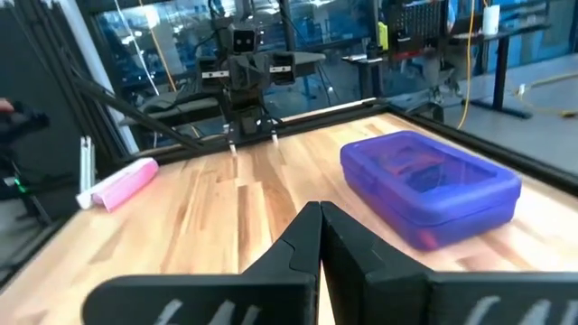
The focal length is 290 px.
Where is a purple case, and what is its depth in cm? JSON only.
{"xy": [440, 193], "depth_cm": 31.2}
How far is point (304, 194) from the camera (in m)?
0.472
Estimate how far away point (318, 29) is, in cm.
345.9
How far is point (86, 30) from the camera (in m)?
2.962
